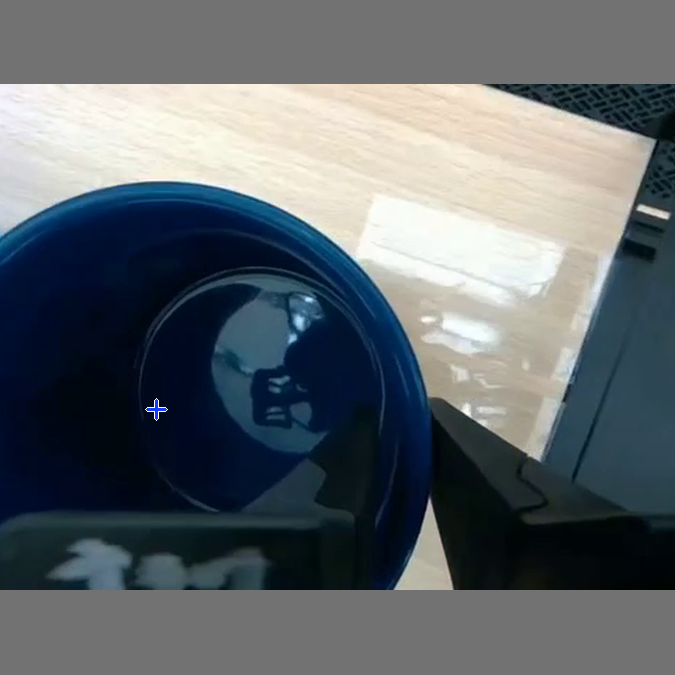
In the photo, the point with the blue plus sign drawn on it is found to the left of the gripper.
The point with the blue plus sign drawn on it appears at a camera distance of 5.6 in.
